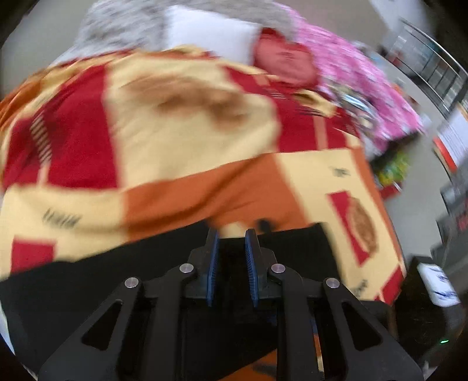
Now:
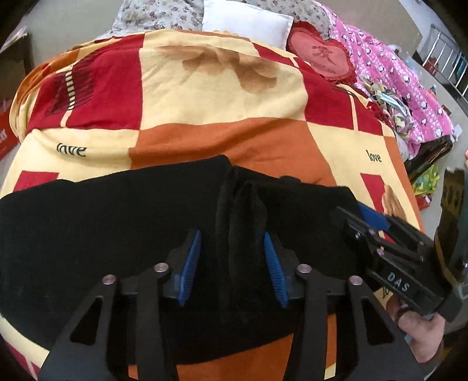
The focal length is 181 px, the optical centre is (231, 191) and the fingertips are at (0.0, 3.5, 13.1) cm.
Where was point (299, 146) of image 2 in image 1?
[271, 182]
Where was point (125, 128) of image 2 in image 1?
[108, 189]
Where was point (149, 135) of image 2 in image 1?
[134, 197]
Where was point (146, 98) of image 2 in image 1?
[123, 152]
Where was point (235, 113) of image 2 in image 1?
[211, 159]
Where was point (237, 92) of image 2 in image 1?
[210, 136]
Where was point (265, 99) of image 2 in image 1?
[237, 139]
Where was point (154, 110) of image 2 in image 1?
[133, 167]
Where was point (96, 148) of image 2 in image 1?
[85, 215]
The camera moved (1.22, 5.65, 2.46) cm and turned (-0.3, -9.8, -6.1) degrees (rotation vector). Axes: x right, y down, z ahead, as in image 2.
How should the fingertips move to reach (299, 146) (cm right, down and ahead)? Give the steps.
Match in image 1: (271, 182)
Lens distortion: too large to triangulate
Depth by eye ≈ 23.1 cm
Right of the camera ≈ 9.3 cm
Down from the camera ≈ -6.3 cm
From the fingertips = (right, down, depth) - fingertips = (9.3, -6.3, 23.1) - (0.0, 3.5, 13.1) = (9.3, -9.8, 10.0) cm
Between the fingers? no
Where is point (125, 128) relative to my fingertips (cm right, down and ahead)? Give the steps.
Match in image 1: (108, 189)
Lens distortion: too large to triangulate
Depth by eye ≈ 17.6 cm
Right of the camera ≈ -12.5 cm
Down from the camera ≈ -7.4 cm
From the fingertips = (right, down, depth) - fingertips = (-12.5, -7.4, 17.6) - (0.0, 3.5, 13.1) = (-12.5, -10.9, 4.5) cm
Between the fingers? no
